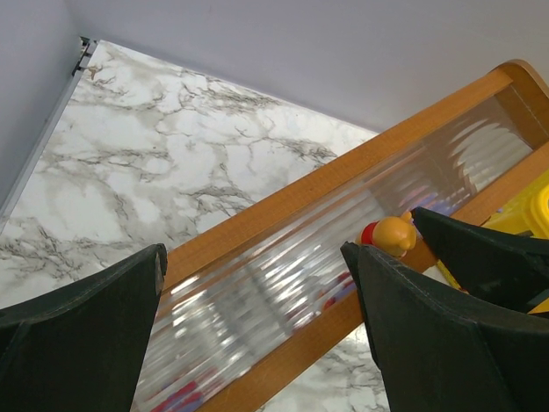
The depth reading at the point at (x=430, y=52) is 47.7 centimeters.
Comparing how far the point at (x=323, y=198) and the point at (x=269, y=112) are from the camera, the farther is the point at (x=269, y=112).
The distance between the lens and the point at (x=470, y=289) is 23.2 centimeters.
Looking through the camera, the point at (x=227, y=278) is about 21.9 centimeters away.
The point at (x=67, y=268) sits 45.2 centimeters from the camera.
